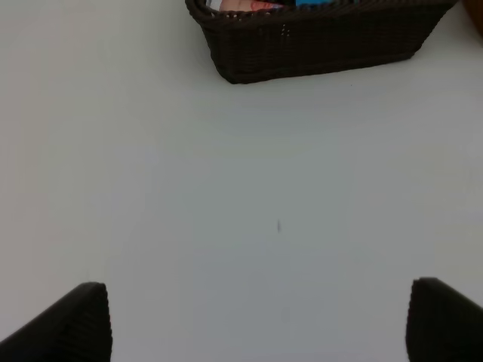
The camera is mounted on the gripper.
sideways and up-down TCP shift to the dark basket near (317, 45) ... 5.6 centimetres right; 3.3 centimetres up
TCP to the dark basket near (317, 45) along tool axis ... 28.0 centimetres
